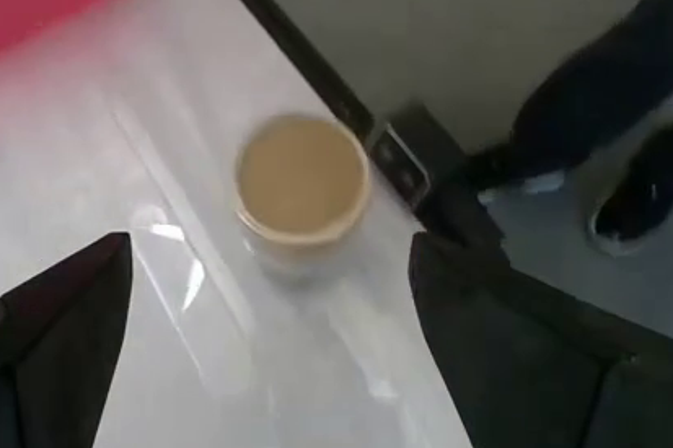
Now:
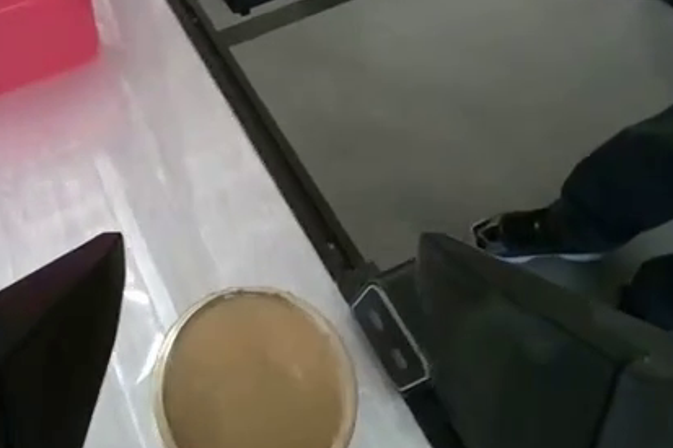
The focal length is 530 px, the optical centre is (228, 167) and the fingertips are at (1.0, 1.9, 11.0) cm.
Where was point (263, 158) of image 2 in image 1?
[278, 44]
